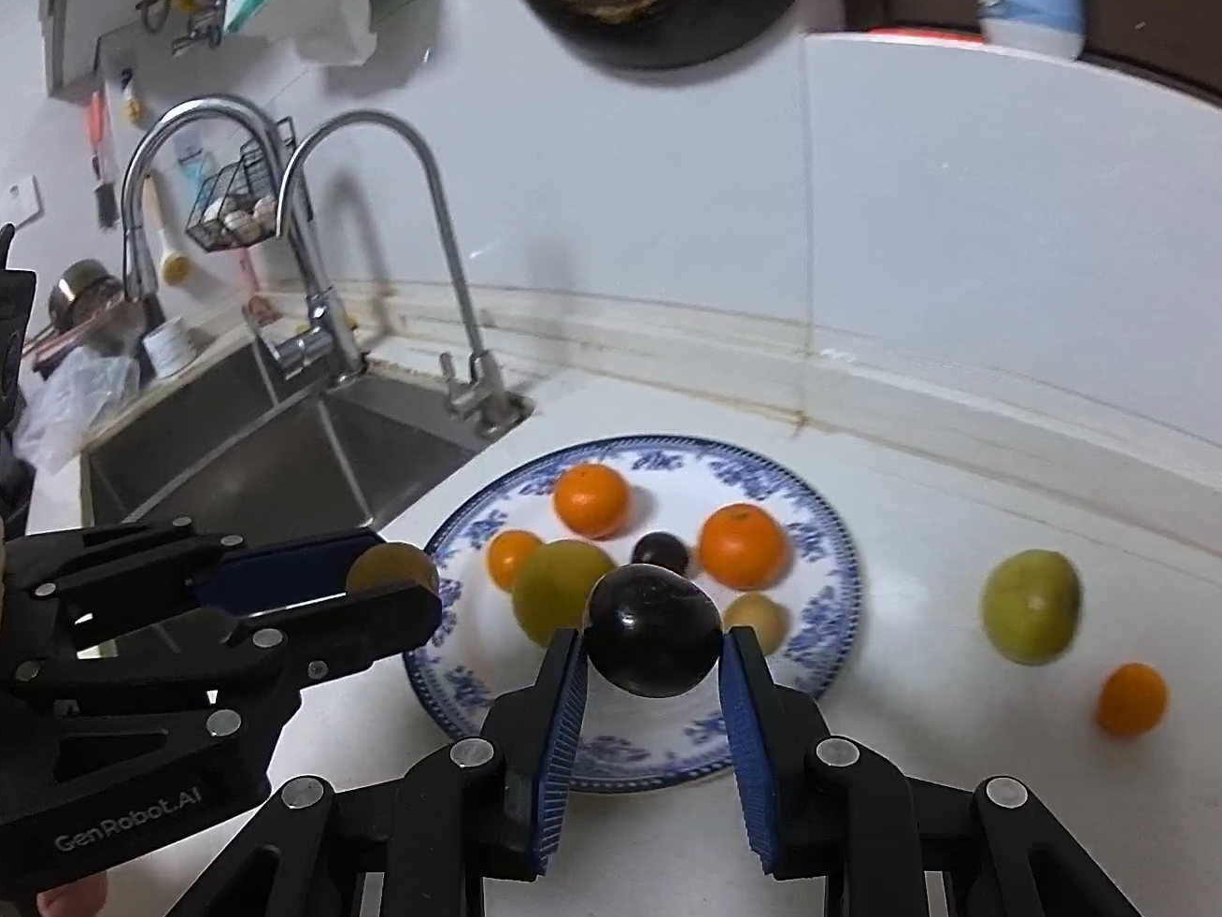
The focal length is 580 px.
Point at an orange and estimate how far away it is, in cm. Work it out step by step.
Pixel: (739, 548)
Edges: (708, 519), (778, 576)
Size in pixels = √((778 - 708)² + (576 - 519)²) = 90 px
Actual size ≈ 4.1 cm
Depth = focal length × actual size / size in pixels = 580 × 4.1 / 90 = 26.4 cm
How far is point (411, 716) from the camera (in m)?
0.23
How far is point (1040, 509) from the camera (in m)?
0.28
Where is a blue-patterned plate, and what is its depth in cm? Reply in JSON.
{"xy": [635, 742], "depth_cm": 20.3}
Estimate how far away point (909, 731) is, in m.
0.20
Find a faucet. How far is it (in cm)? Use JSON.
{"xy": [480, 396], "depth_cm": 41.5}
